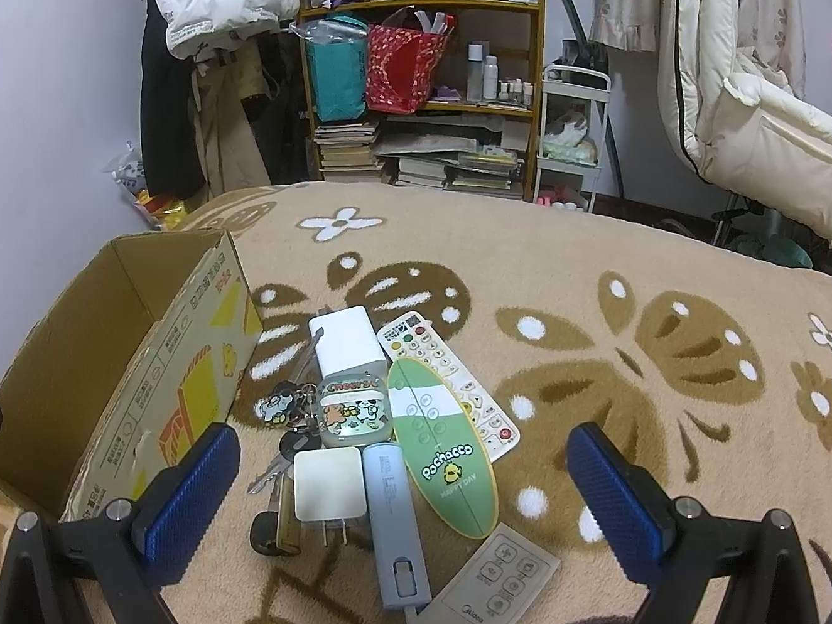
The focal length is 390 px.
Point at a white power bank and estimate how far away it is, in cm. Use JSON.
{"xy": [345, 346], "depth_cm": 30.8}
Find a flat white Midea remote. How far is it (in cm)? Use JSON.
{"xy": [480, 594], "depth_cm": 17.7}
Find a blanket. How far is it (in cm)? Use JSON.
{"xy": [625, 349], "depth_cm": 31.3}
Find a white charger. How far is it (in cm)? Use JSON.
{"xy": [328, 484], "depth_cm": 22.6}
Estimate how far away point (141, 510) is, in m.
0.061
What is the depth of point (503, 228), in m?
0.469
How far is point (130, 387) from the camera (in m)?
0.170
